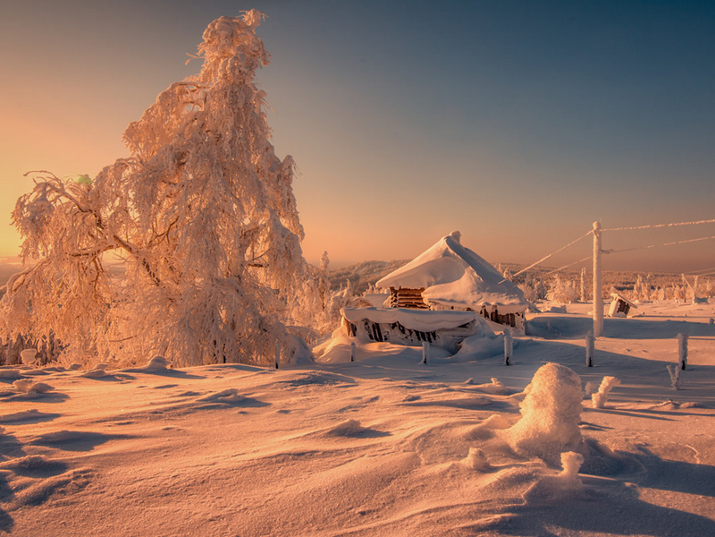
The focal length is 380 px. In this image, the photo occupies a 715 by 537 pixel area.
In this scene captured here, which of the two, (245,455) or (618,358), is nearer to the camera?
(245,455)

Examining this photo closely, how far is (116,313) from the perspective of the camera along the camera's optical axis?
1014 cm

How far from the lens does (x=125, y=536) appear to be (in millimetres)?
1909

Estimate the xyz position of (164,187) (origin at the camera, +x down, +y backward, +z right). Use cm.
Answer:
(-209, -1011, -498)

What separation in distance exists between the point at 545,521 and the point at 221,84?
10849 millimetres

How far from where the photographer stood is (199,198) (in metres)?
9.53

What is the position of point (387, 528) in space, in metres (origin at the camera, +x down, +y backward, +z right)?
(1.34, -1.97, 0.16)

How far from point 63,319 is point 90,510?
941 centimetres

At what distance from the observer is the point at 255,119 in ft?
33.1

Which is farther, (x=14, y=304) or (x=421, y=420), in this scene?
(x=14, y=304)

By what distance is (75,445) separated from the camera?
3.02m

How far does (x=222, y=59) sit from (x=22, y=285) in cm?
736

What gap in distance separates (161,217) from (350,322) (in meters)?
6.59

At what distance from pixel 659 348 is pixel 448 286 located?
9.08m

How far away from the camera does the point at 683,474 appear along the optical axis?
2.62 meters

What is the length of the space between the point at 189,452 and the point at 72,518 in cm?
92

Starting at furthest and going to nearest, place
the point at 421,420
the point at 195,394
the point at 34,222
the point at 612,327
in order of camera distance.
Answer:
1. the point at 612,327
2. the point at 34,222
3. the point at 195,394
4. the point at 421,420

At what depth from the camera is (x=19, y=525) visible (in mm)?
1973

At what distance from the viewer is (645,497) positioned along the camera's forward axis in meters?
2.32

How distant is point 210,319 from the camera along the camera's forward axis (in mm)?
9073

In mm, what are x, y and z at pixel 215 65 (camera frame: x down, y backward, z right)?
(-5401, -10363, -3769)

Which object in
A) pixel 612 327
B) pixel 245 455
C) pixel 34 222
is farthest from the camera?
pixel 612 327

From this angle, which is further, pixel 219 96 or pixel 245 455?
pixel 219 96
